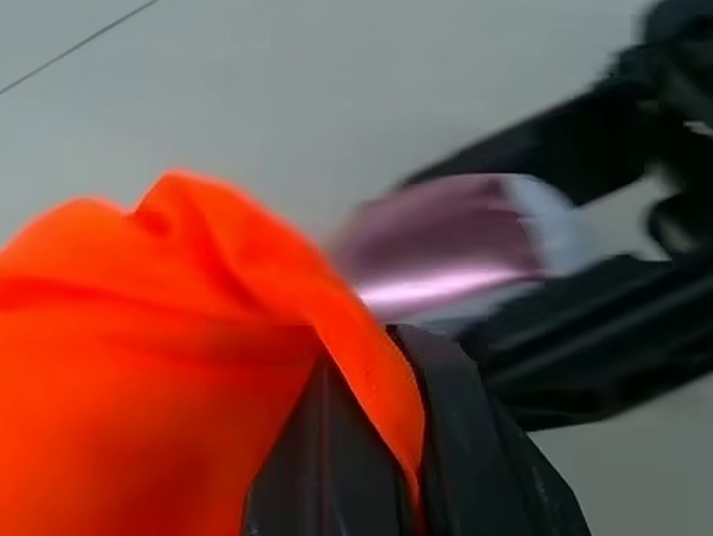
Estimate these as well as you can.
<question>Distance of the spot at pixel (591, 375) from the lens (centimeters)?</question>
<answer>9.9 centimeters</answer>
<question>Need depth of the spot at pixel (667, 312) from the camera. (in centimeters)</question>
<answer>10.0 centimeters</answer>
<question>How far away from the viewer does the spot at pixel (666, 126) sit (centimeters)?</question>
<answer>13.5 centimeters</answer>
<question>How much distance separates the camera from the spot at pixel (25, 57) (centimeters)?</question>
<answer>30.7 centimeters</answer>
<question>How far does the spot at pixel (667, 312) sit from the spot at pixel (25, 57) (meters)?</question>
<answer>0.300 meters</answer>
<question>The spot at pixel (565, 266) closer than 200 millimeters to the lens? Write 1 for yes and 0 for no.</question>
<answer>1</answer>
